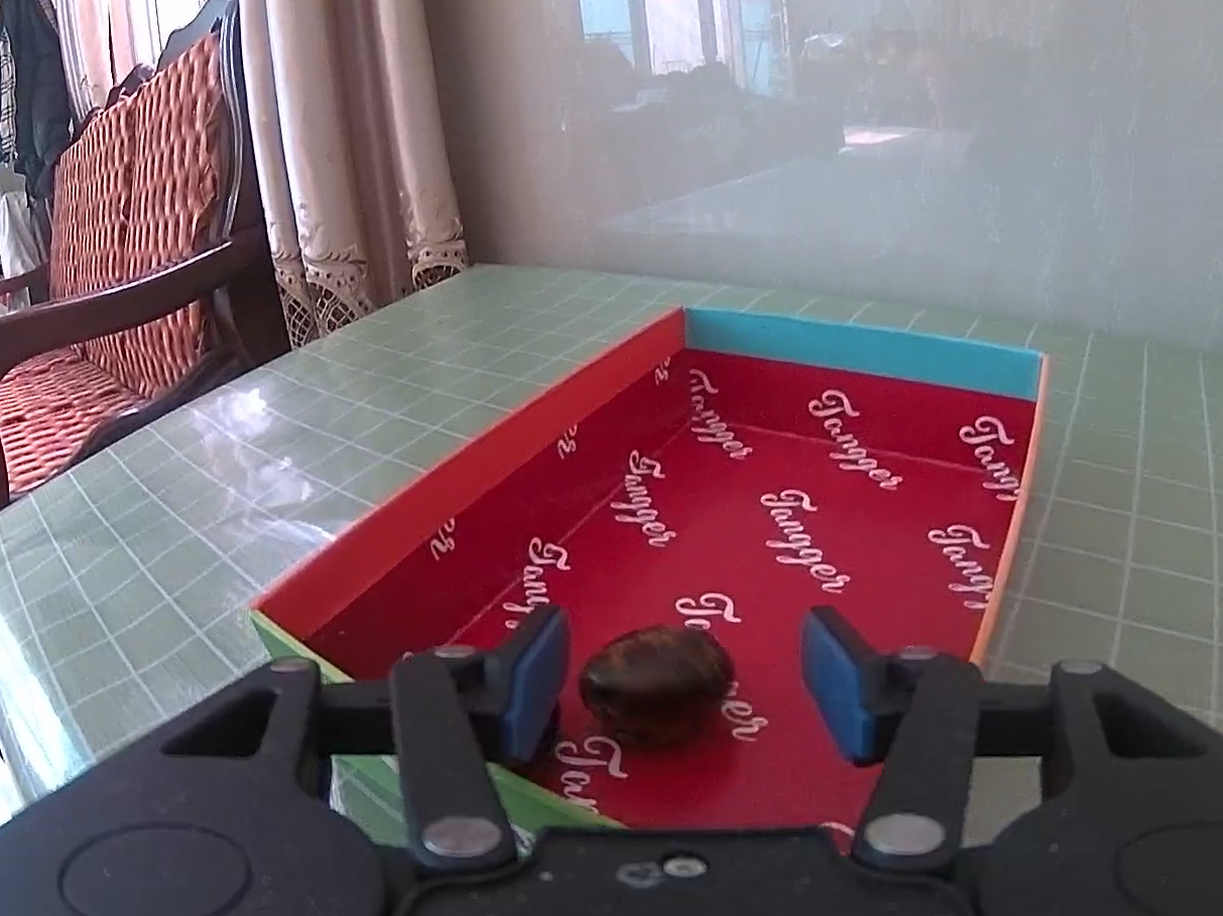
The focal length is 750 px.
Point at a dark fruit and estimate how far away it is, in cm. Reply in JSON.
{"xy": [656, 687], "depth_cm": 18.3}
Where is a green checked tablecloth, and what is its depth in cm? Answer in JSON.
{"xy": [201, 526], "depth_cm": 30.8}
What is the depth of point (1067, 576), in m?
0.239
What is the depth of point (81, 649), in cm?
22.9
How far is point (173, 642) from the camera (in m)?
0.238
